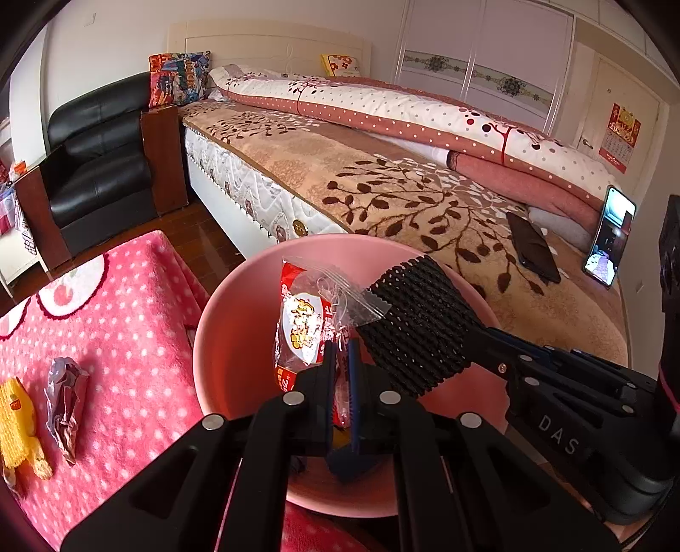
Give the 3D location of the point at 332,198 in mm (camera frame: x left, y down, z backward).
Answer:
(13, -121, -380)

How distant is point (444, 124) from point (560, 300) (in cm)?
38.5

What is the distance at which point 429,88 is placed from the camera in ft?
6.909

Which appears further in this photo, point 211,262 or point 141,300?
point 211,262

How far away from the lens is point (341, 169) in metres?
0.423

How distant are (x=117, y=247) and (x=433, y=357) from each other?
0.331m

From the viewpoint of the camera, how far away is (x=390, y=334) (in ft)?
0.569

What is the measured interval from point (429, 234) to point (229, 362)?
0.269 meters

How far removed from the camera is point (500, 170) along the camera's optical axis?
396mm

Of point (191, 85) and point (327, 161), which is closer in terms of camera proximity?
point (327, 161)

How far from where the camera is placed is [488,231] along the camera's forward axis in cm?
32.6

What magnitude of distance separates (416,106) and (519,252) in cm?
37.6

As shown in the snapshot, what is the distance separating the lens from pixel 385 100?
505 mm

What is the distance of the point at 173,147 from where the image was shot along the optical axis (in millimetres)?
921

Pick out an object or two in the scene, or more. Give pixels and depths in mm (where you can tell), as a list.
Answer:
- yellow foam net [18, 428]
- pink bin [221, 340]: 164 mm
- pink polka-dot cloth [127, 305]: 182 mm
- crumpled purple foil wrapper [66, 399]

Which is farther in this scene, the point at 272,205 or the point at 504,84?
the point at 504,84

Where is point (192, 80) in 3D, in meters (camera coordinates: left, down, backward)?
(0.888, -1.194, -1.025)

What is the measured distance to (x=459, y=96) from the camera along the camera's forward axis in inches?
75.73
